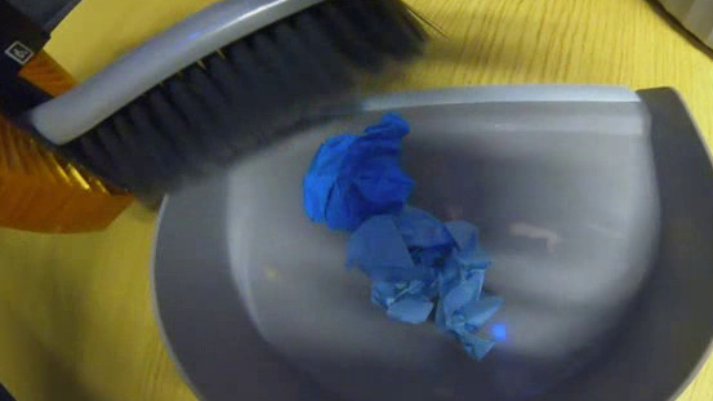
The photo places the surface at 595,320 at a depth of 11.4 centimeters.
The surface at 453,165 and the surface at 682,79 sit about 12.9 centimeters from each other.
Measured from the camera, the surface at 453,165 is 14.4 centimeters away.
